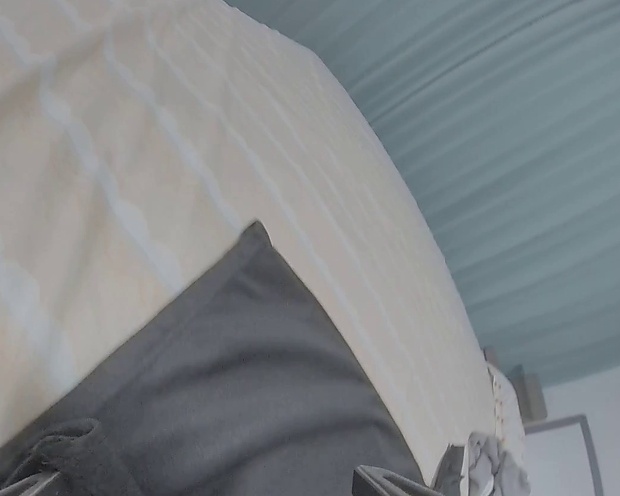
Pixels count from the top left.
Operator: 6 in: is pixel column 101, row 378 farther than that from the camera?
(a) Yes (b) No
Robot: b
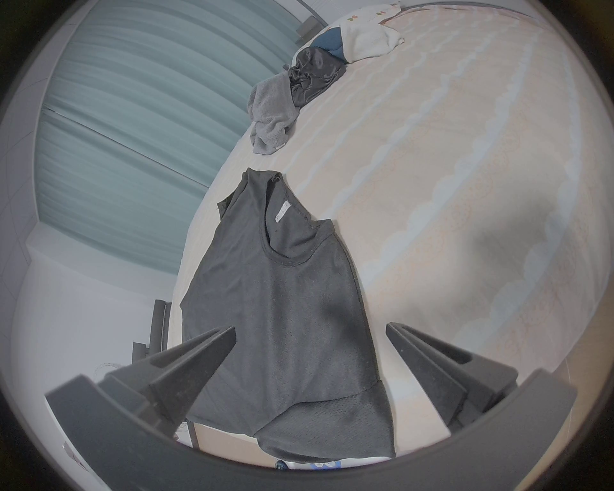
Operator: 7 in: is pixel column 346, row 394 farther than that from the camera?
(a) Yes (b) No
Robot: b
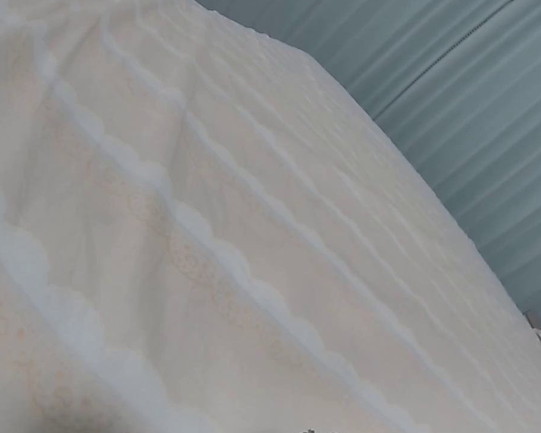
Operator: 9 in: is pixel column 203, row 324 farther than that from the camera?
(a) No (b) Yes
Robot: a
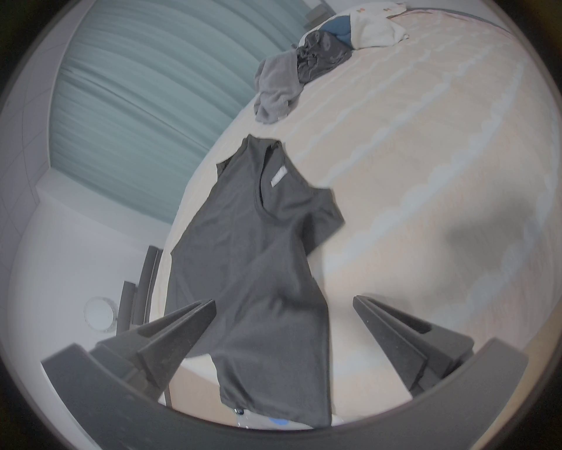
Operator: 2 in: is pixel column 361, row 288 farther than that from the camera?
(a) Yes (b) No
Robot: a
